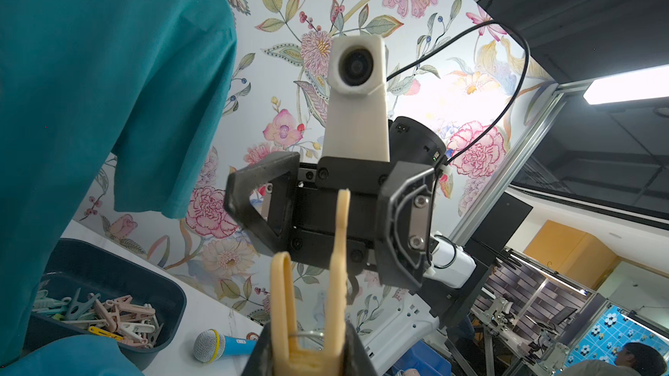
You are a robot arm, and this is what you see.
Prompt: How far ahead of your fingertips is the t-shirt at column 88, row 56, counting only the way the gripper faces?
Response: 7.0 in along the approach axis.

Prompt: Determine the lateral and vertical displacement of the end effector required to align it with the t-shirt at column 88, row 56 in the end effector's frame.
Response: Move 7.3 in left and 3.3 in up to align with the t-shirt at column 88, row 56.

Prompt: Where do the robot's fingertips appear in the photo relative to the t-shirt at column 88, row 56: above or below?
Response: In the photo, the robot's fingertips are below the t-shirt at column 88, row 56.

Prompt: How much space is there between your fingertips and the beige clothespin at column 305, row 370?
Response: Around 1.0 in, I'd say.

